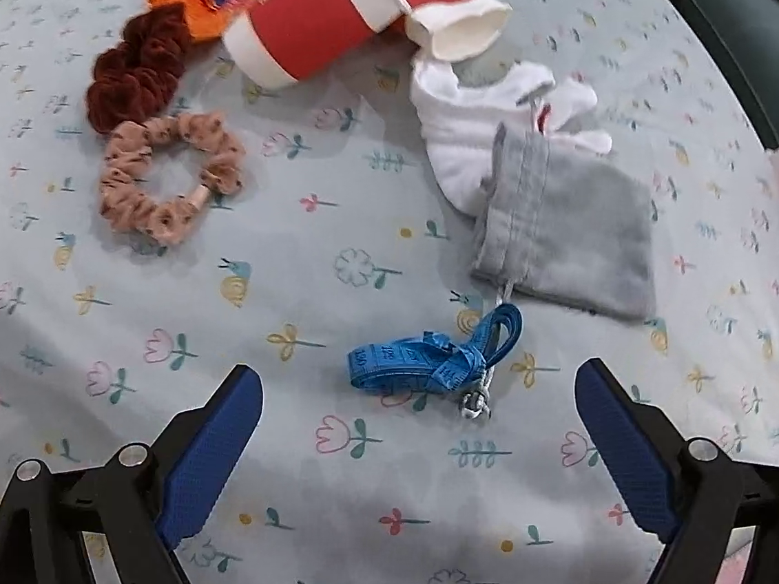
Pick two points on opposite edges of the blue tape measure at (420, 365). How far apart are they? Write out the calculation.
Real size ≈ 6.4 cm
Edge pixels: (354, 386), (519, 336)
Size in pixels = sqrt((519 - 354)^2 + (386 - 336)^2) = 172 px
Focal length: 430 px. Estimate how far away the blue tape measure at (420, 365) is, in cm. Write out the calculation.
Distance = focal length * real size / size in pixels = 430 * 6.4 / 172 = 16.0 cm
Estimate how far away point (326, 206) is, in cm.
18.5
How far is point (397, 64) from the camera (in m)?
0.231
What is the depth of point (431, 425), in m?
0.151
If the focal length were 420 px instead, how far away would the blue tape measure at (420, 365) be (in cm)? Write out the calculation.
Distance = focal length * real size / size in pixels = 420 * 6.4 / 172 = 15.6 cm
